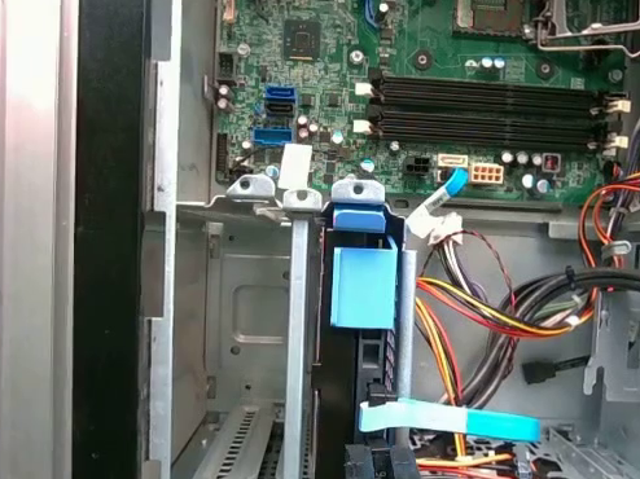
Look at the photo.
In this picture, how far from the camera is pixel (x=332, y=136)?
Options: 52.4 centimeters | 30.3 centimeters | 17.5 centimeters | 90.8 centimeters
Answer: 30.3 centimeters
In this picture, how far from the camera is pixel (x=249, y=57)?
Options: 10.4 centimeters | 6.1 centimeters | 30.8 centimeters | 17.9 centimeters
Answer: 30.8 centimeters
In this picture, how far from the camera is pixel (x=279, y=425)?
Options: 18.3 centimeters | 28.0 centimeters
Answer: 28.0 centimeters
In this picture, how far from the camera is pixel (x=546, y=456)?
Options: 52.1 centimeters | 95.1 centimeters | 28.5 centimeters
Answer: 28.5 centimeters
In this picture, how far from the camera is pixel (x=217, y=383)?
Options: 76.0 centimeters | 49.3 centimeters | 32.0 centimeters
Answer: 32.0 centimeters
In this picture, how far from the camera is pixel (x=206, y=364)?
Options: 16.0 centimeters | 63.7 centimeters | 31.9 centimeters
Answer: 31.9 centimeters
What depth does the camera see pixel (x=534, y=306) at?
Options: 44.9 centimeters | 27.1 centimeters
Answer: 27.1 centimeters
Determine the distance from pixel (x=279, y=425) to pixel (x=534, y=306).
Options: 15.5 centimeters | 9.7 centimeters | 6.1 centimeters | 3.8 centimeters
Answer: 15.5 centimeters
